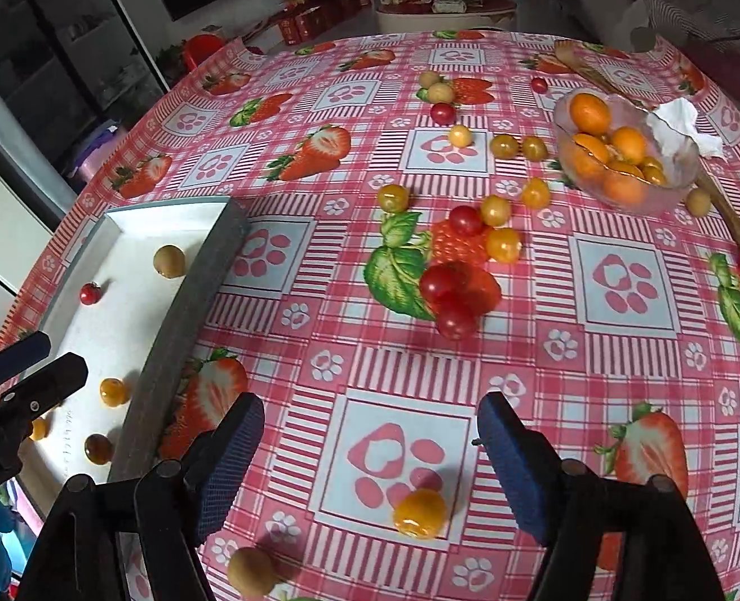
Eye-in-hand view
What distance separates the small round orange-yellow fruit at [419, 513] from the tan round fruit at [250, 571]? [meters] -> 0.087 m.
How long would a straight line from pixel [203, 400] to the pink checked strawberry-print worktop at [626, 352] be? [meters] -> 0.255 m.
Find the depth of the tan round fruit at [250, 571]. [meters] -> 0.119 m.
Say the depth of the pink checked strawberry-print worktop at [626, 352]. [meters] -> 0.154 m.
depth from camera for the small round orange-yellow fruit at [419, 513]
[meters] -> 0.125 m.
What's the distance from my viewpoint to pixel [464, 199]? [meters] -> 0.235 m.
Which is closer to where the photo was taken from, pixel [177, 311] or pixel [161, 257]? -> Pixel [177, 311].
